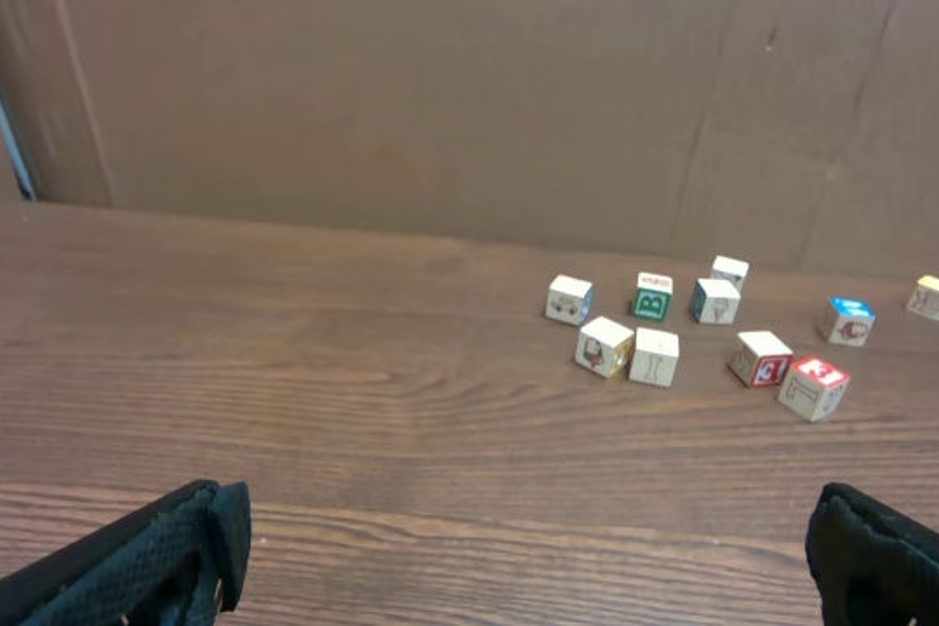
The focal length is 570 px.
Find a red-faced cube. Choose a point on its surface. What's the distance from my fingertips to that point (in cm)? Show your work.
Where the fingertips would meet: pixel (502, 515), depth ~ 9.5 cm
Red-faced cube: pixel (812, 388), depth ~ 38.9 cm
Forward = object depth - fingertip depth = 38.9 - 9.5 = 29.4 cm
Right of the fingertips ~ 21.2 cm
Down from the fingertips ~ 1.7 cm
Total distance = sqrt(forward**2 + right**2 + down**2) = sqrt(29.4**2 + 21.2**2 + 1.7**2) = 36.3 cm
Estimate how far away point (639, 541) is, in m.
0.295
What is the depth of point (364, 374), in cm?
39.5
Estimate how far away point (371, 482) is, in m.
0.313
